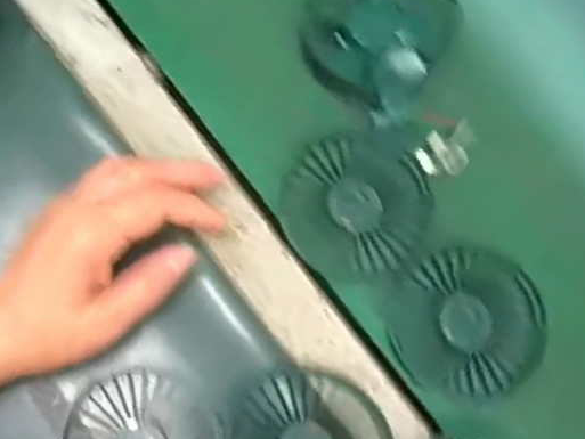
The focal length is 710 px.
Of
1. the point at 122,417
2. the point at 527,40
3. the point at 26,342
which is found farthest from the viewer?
the point at 527,40

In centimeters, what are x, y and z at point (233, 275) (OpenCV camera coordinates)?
(-3.4, 3.2, 40.2)

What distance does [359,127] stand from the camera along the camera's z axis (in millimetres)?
443

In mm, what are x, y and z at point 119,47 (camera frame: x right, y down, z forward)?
(-105, -103, 430)

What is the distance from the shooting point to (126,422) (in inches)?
14.53

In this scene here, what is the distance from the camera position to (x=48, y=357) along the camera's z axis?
1.132 feet

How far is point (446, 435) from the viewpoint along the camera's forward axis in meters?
0.396

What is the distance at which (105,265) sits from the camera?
344mm

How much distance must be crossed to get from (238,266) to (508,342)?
158 mm

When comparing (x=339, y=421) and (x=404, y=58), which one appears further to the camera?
(x=404, y=58)

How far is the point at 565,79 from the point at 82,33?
0.375m

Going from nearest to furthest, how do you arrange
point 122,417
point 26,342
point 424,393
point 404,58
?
point 26,342 → point 122,417 → point 424,393 → point 404,58

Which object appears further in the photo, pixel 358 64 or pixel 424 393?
pixel 358 64

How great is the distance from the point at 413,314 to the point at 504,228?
0.079 meters

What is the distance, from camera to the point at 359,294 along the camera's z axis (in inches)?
16.63

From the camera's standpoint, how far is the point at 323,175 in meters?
0.434

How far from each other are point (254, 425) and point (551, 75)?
1.259ft

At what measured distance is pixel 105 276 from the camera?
1.137 feet

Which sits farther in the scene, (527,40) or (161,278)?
(527,40)

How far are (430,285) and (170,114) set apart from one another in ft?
0.581

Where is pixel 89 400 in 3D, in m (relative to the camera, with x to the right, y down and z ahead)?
(-0.111, 0.100, 0.373)

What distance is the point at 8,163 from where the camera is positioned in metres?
0.457

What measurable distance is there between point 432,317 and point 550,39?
0.978ft
